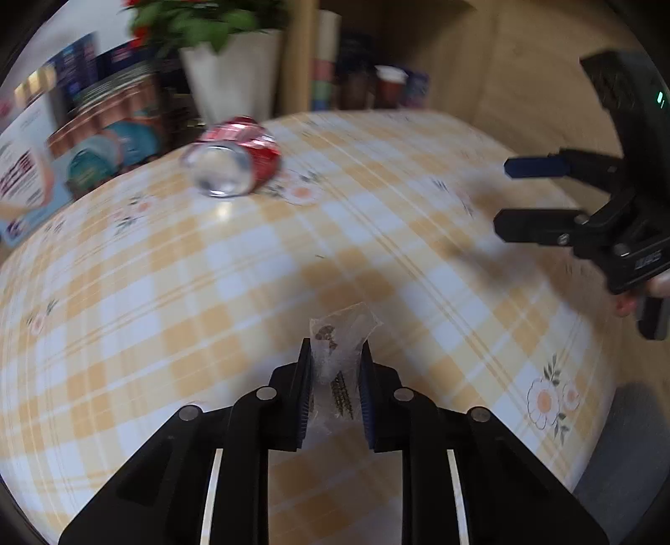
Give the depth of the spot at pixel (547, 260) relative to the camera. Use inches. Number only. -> 8
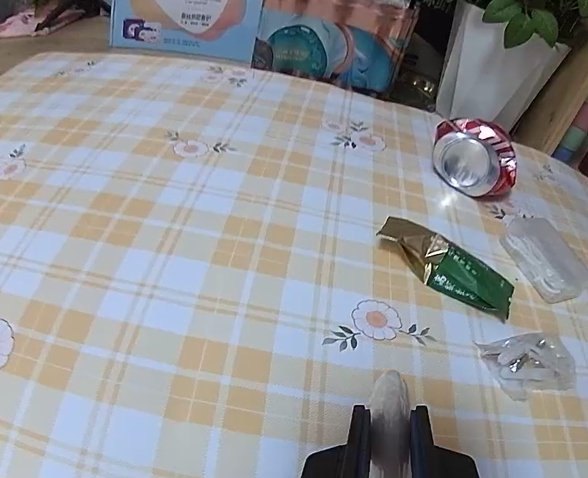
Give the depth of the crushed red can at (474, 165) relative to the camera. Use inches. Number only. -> 14
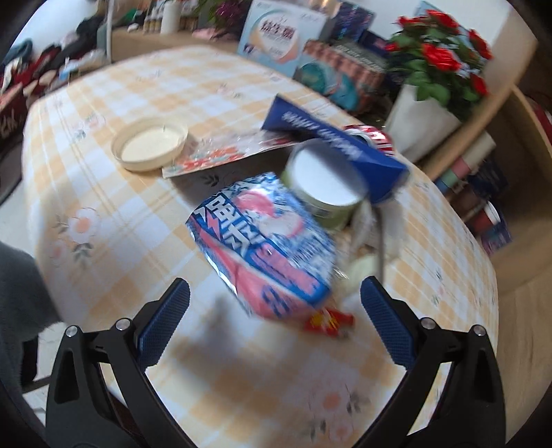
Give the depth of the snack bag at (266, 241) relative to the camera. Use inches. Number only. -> 6
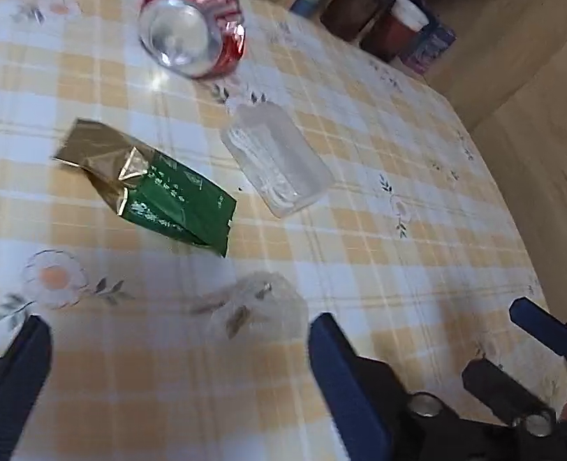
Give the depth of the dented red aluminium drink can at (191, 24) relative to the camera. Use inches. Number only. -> 11
